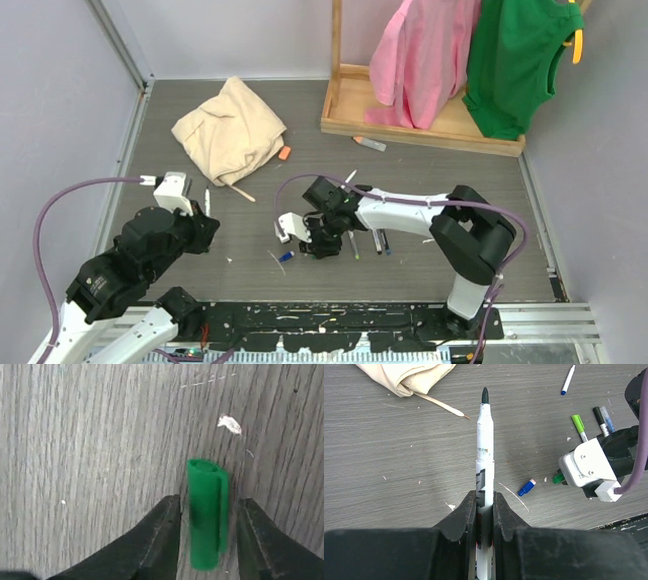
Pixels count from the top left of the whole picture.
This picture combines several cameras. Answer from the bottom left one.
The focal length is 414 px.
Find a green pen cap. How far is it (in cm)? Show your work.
Position in the image: (207, 527)
Opposite edges: (190, 514), (228, 514)
Size in the image = 228 - 190 = 38 px
Physical size ≈ 1.4 cm
Distance from the camera = focal length × physical size / size in the image = 414 × 1.4 / 38 = 15.3 cm
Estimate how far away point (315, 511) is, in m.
0.157
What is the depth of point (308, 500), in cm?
15.6
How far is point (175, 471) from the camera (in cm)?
15.6
